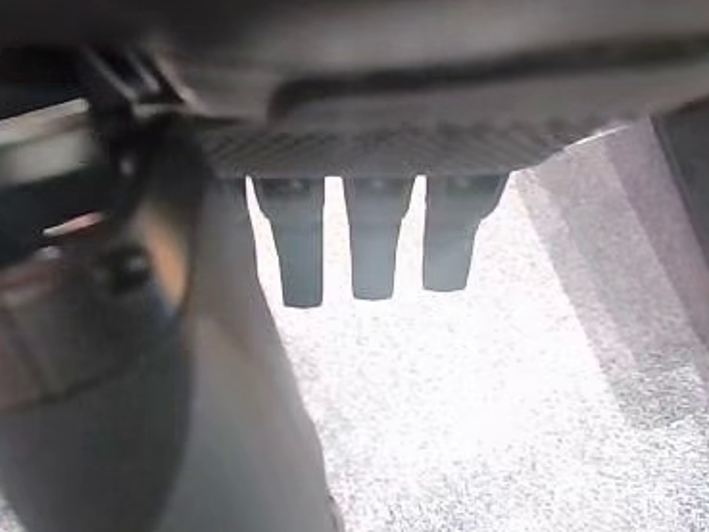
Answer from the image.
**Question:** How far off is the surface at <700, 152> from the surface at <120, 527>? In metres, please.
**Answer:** 0.863

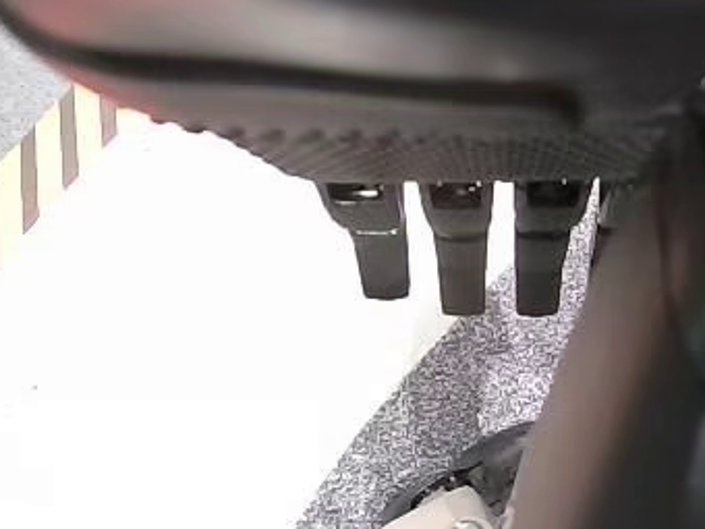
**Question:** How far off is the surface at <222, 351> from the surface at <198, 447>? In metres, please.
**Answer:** 0.100

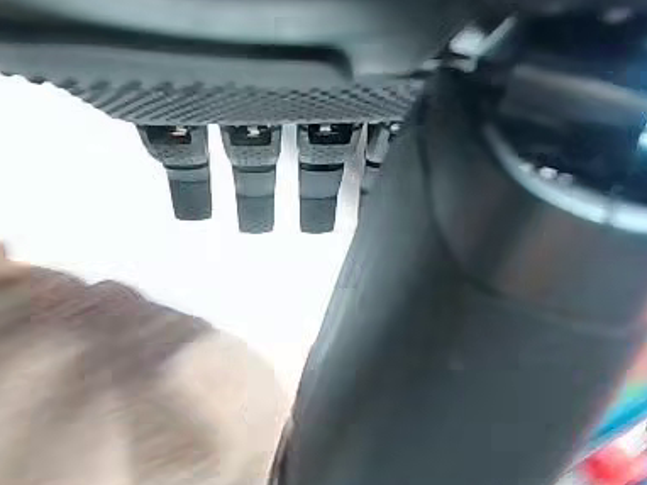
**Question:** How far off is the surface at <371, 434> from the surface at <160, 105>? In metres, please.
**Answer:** 0.054

